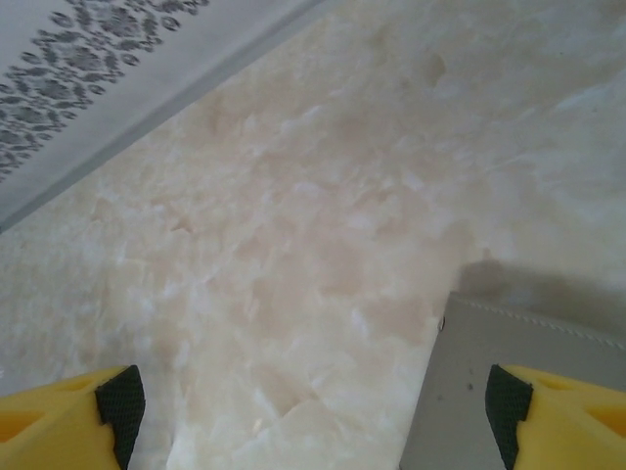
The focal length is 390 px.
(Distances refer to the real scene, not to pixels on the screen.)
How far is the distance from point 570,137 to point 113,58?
0.353 meters

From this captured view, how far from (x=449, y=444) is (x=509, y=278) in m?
0.081

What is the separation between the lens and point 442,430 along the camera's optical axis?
17.9 centimetres

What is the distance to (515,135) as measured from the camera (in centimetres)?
18.2

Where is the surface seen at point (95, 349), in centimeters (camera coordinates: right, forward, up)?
(-21.5, 37.6, -10.8)

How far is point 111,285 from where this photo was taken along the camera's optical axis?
0.379m

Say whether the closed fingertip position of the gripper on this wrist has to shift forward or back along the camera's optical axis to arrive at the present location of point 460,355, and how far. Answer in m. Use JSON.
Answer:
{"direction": "forward", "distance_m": 0.086}

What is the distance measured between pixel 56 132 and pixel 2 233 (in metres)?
0.297

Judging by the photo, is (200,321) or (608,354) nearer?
(608,354)

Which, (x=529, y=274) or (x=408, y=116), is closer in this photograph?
(x=529, y=274)

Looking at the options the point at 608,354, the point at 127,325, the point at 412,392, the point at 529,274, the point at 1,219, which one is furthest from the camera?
the point at 1,219

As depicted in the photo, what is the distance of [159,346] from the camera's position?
316mm

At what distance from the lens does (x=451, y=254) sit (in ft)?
0.626

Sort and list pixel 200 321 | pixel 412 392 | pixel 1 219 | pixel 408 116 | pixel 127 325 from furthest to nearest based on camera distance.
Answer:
pixel 1 219, pixel 127 325, pixel 200 321, pixel 408 116, pixel 412 392

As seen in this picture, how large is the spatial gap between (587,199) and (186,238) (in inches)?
10.72

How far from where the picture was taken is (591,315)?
154mm

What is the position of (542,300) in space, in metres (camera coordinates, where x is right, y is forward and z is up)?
(0.099, 0.165, -0.026)

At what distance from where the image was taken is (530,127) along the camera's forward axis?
179 millimetres

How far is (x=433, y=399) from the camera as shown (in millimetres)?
184

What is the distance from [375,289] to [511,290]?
6.8 cm

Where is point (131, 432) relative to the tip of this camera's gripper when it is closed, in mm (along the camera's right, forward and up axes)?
(-43, -4, -10)

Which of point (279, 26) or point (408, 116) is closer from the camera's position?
point (408, 116)

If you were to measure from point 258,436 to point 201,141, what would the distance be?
23.4 cm

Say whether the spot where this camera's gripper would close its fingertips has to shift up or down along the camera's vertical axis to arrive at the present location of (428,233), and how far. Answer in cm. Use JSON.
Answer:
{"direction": "up", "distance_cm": 3.8}

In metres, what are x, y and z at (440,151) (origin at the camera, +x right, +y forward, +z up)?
(0.067, 0.203, 0.046)

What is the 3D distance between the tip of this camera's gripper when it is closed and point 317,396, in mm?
140

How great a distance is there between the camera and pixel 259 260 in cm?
26.6
